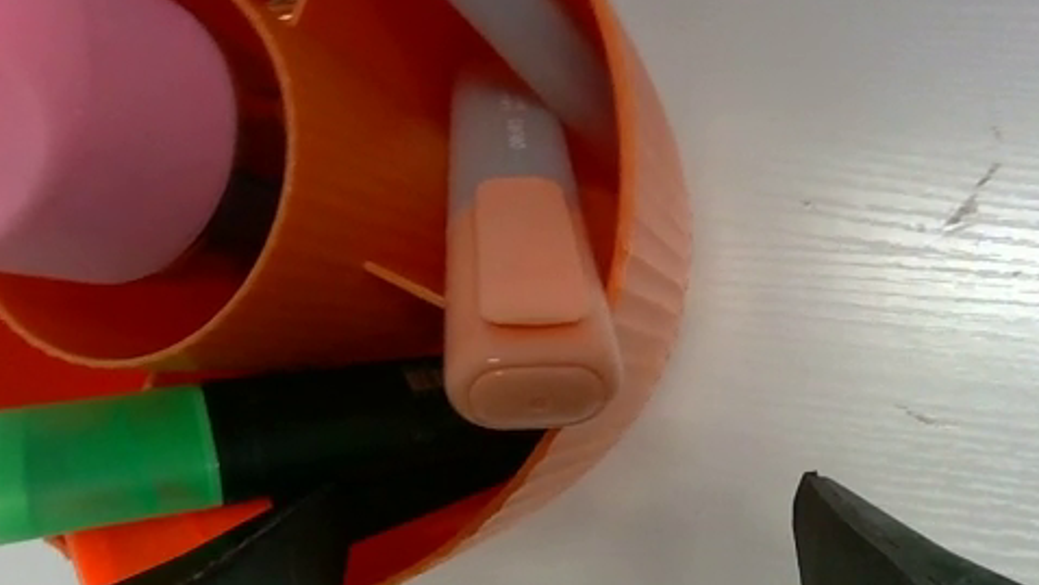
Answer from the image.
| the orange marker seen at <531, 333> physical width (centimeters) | 2.1 |
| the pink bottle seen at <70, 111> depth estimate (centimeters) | 9.6 |
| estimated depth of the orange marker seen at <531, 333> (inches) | 4.5 |
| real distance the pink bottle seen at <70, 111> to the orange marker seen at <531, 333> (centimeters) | 5.9 |
